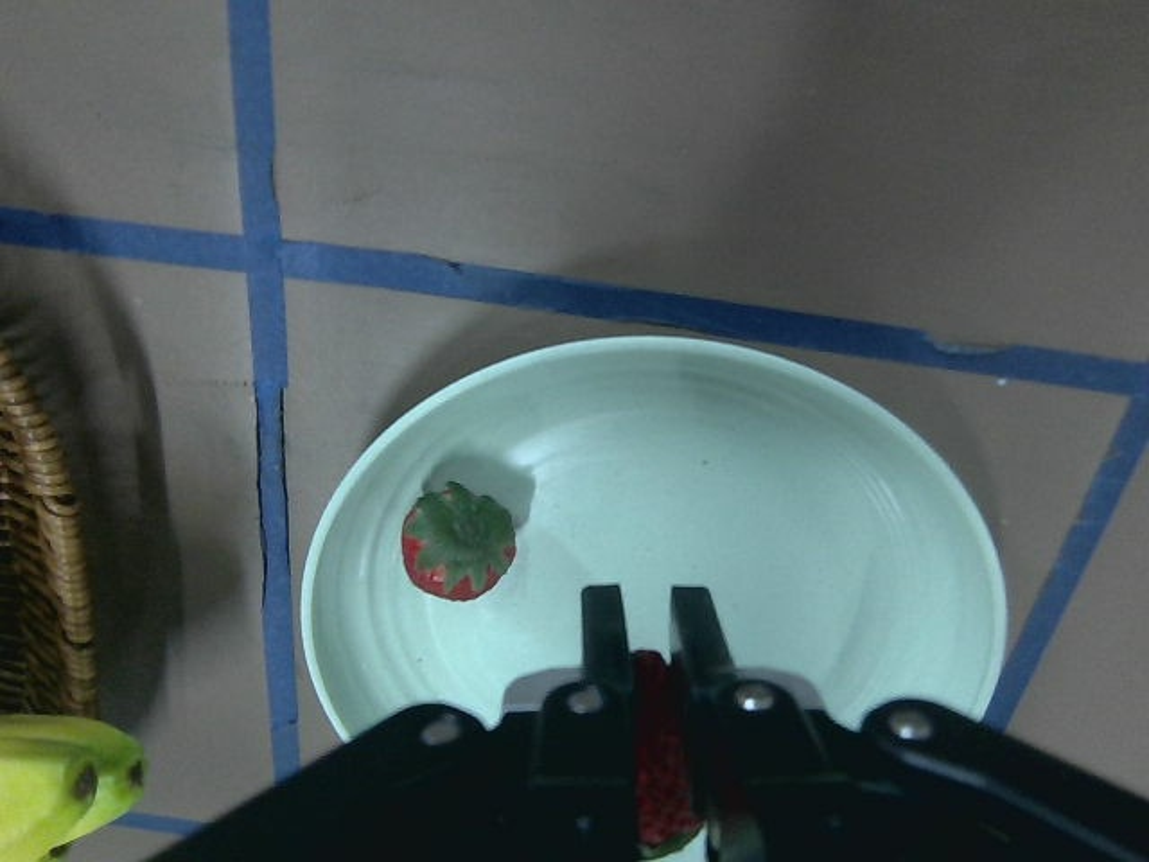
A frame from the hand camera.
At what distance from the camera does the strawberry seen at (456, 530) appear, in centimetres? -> 22.1
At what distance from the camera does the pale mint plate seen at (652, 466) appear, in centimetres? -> 23.2
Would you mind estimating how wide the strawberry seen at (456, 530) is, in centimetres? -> 3.0
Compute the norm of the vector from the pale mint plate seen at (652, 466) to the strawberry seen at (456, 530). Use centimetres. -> 5.6
